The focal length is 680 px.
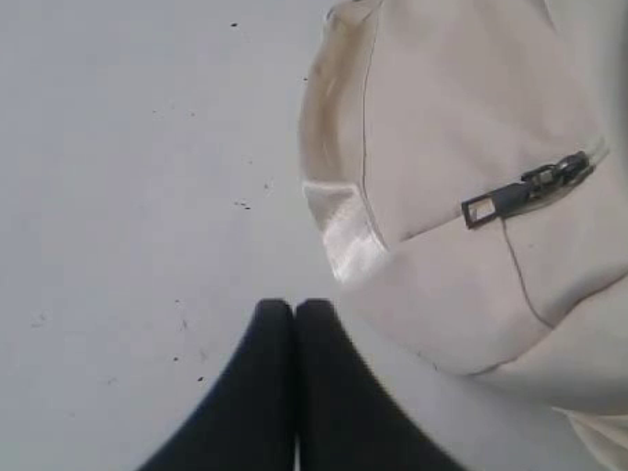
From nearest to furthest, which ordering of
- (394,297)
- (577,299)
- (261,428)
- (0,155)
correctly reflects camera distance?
(261,428)
(577,299)
(394,297)
(0,155)

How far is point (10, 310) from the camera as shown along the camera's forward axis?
28.0cm

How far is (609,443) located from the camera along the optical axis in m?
0.222

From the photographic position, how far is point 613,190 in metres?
0.180

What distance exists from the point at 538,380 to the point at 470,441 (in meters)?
0.040

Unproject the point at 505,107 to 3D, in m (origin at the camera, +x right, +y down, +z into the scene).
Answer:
(0.066, -0.045, 0.237)

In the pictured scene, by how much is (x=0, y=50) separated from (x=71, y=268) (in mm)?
208

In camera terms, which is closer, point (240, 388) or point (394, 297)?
point (240, 388)

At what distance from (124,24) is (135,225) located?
187 millimetres

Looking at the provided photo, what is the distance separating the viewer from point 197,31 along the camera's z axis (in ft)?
1.374

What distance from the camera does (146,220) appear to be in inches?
12.19

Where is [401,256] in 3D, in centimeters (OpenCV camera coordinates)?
(3.0, 0.7, 23.9)

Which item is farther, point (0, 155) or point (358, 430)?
point (0, 155)

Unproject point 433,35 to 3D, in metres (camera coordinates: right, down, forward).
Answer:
(0.052, -0.087, 0.291)

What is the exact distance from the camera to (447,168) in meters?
0.238

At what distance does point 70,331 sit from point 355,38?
0.639 feet

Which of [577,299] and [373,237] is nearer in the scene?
[577,299]

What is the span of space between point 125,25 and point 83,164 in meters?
0.136

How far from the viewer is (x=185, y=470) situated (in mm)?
71

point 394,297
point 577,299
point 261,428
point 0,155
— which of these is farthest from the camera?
point 0,155

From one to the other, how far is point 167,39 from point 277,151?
0.442 ft

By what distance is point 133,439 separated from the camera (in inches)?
9.45

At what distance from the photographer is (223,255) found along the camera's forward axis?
29.3cm
